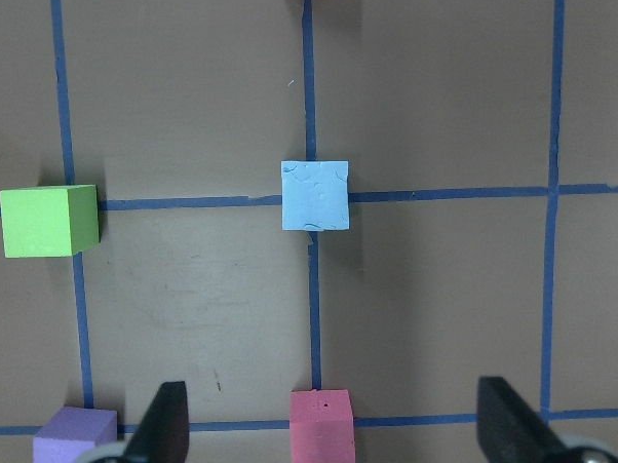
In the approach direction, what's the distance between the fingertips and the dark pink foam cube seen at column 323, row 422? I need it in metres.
About 0.264 m.
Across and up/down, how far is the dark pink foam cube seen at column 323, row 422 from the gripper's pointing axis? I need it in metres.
0.017 m right and 0.160 m down.
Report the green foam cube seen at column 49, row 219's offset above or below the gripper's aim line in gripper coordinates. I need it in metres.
0.030 m up.
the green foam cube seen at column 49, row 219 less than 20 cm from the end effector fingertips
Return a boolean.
False
